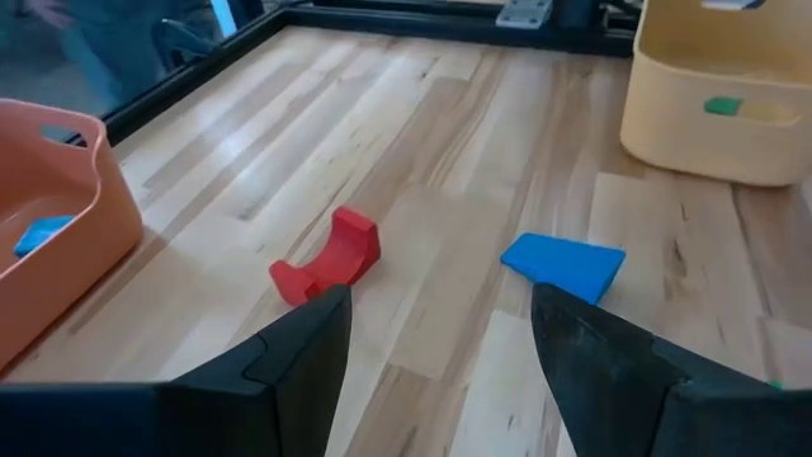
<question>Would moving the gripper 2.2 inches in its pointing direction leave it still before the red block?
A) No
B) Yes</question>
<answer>B</answer>
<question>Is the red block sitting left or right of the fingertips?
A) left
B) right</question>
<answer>A</answer>
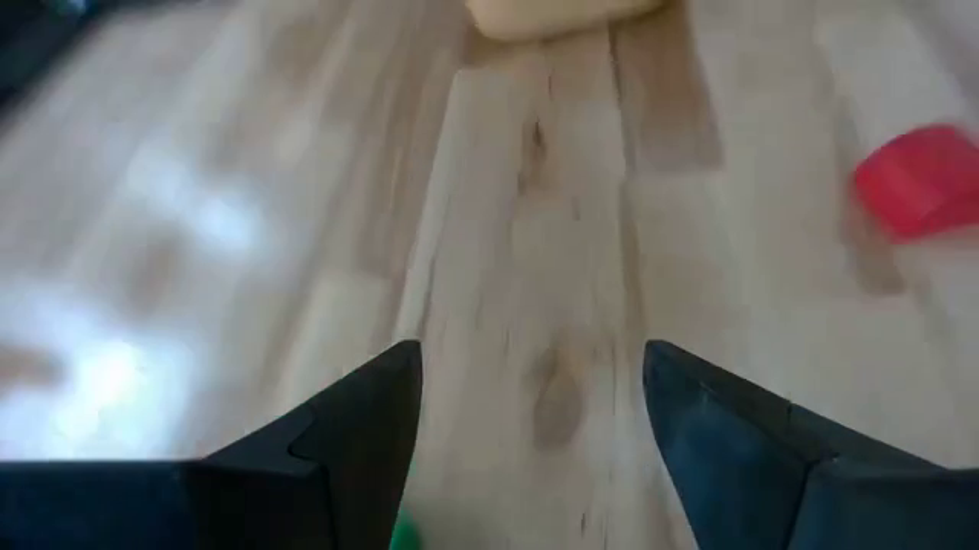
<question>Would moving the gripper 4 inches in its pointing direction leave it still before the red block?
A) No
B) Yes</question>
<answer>A</answer>
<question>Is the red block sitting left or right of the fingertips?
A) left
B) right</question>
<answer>B</answer>
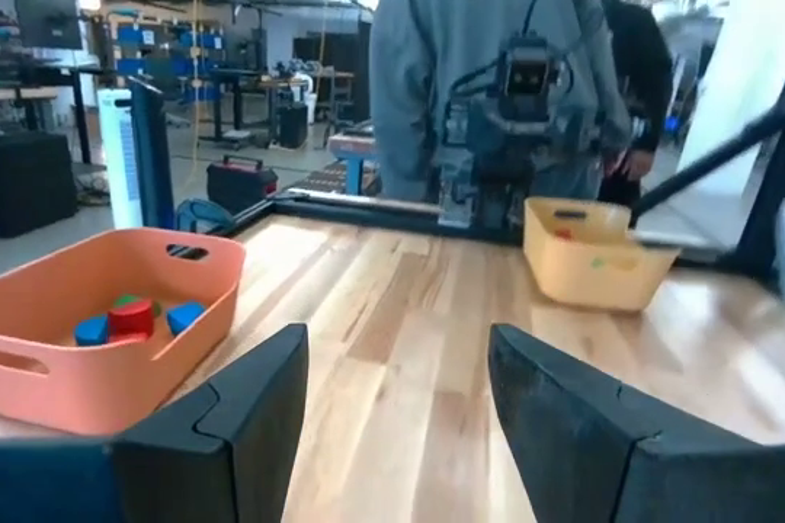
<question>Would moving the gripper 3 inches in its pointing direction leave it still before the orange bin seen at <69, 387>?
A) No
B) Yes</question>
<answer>B</answer>
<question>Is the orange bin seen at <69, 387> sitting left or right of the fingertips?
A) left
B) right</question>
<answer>A</answer>
